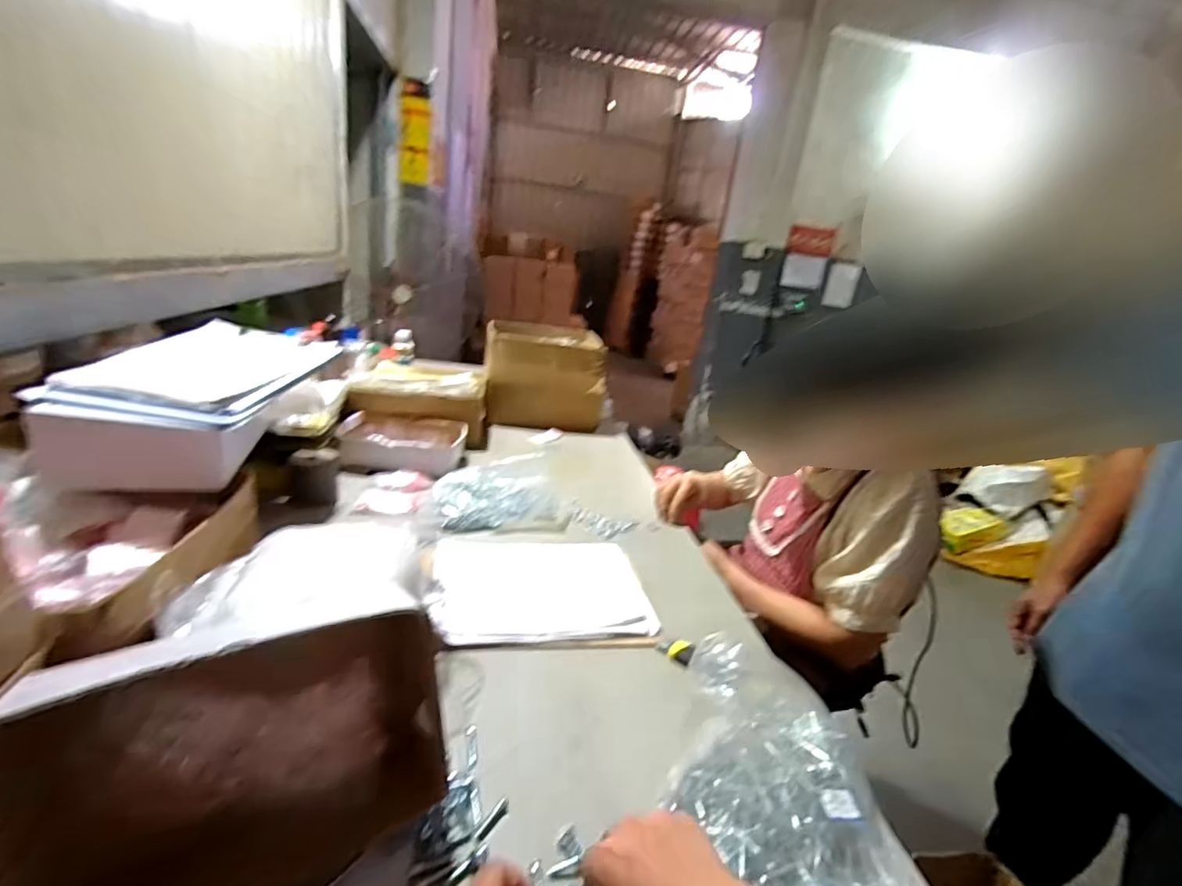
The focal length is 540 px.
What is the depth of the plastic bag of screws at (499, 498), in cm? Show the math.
Endpoints: (431, 506), (566, 503)
Real span ≈ 24.8 cm
Span in pixels = sqrt((566 - 431)^2 + (506 - 503)^2) = 135 px
Distance from the camera = focal length * real span / span in pixels = 540 * 24.8 / 135 = 99.2 cm
